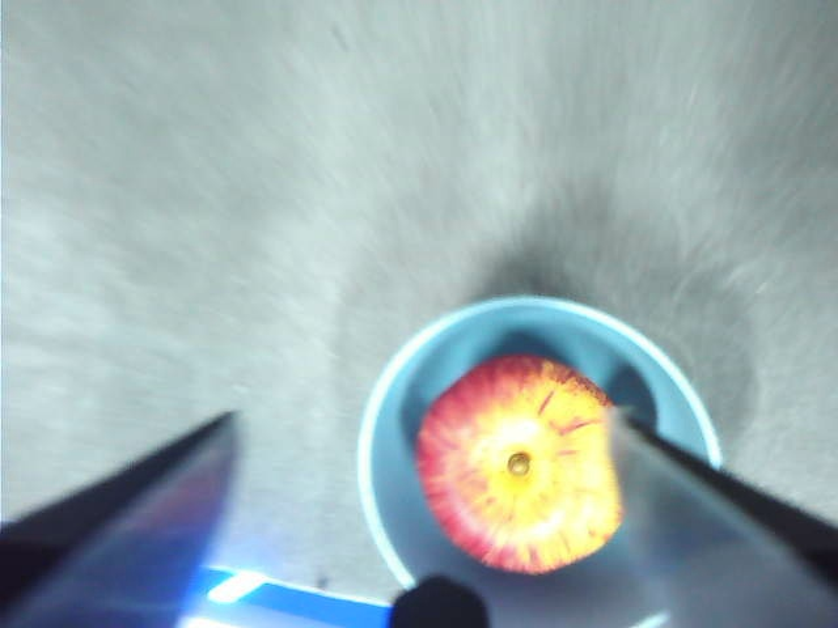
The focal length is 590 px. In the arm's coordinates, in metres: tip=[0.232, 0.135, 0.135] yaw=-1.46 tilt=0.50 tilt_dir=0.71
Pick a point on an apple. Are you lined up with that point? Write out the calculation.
Apple: at (513, 457)
Spot straight below the gripper: (483, 397)
Gap right in the image ≈ 0.010 m
Gap up in the image ≈ -0.019 m
Image right, in the arm's axes = (cos(yaw), sin(yaw)) = (cos(-1.46), sin(-1.46)) = (0.111, -0.994)
Image up, in the arm's axes = (-sin(yaw), cos(yaw)) = (0.994, 0.111)
Move = gap right × image right + gap up × image up = 0.010 × (0.111, -0.994) + (-0.019) × (0.994, 0.111) = (-0.018, -0.012) m
Target = tip + move = (0.232, 0.135) + (-0.018, -0.012) = (0.214, 0.123) m
Length of the move = √((-0.018)² + (-0.012)²) = 0.022 m
Lined up (within 0.02 m)? 0.022 ≥ 0.02, so no
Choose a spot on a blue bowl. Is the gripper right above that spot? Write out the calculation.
Blue bowl: at (568, 332)
Spot straight below the gripper: (483, 397)
Gap right in the image ≈ 0.025 m
Gap up in the image ≈ 0.022 m
Image right, in the arm's axes = (cos(yaw), sin(yaw)) = (cos(-1.46), sin(-1.46)) = (0.111, -0.994)
Image up, in the arm's axes = (-sin(yaw), cos(yaw)) = (0.994, 0.111)
Move = gap right × image right + gap up × image up = 0.025 × (0.111, -0.994) + 0.022 × (0.994, 0.111) = (0.025, -0.022) m
Target = tip + move = (0.232, 0.135) + (0.025, -0.022) = (0.257, 0.113) m
Length of the move = √(0.025² + (-0.022)²) = 0.033 m
Lined up (within 0.02 m)? 0.033 ≥ 0.02, so no
